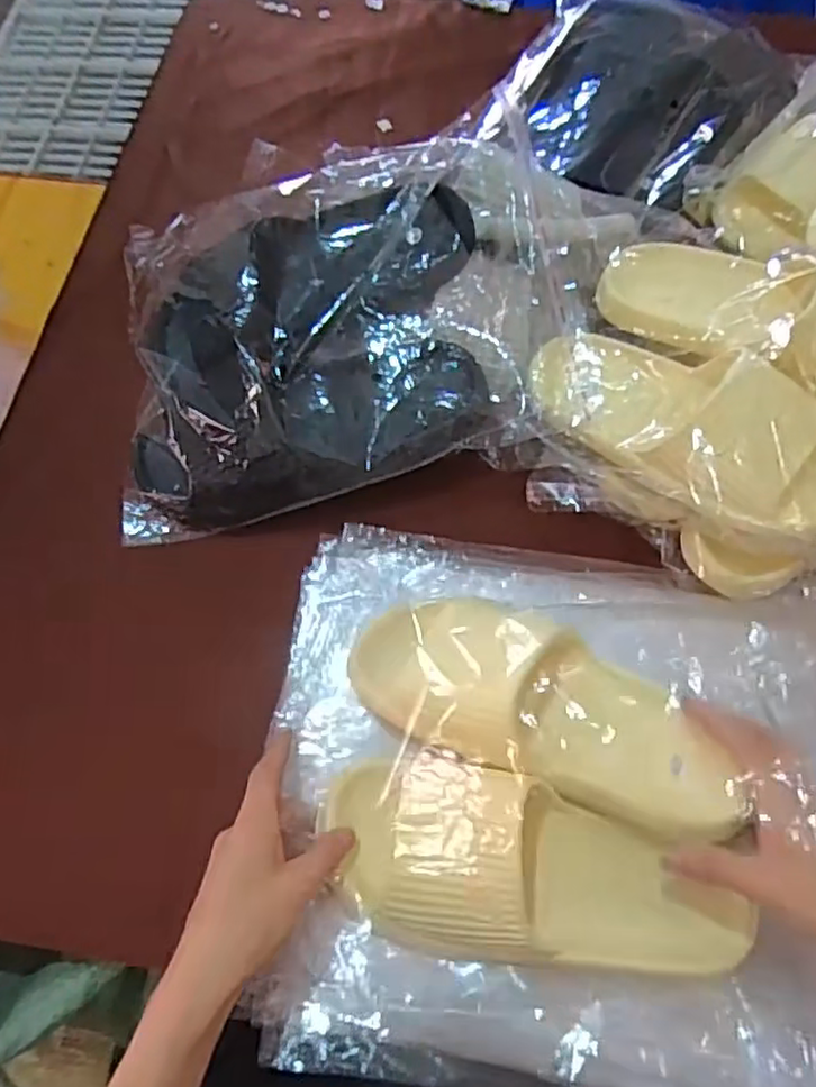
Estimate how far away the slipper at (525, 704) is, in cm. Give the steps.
Edge pixels: (353, 646), (750, 807)
Physical size across the line of sight ≈ 27.0 cm
Apparent size = √((750 - 353)² + (807 - 646)²) = 428 px
Focal length ≈ 740 px
Distance = focal length × physical size / apparent size = 740 × 27.0 / 428 = 46.7 cm
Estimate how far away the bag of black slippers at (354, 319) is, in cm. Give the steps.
Edge pixels: (506, 151), (126, 543)
Physical size across the line of sight ≈ 42.7 cm
Apparent size = √((506 - 126)² + (543 - 151)²) = 546 px
Distance = focal length × physical size / apparent size = 740 × 42.7 / 546 = 57.9 cm
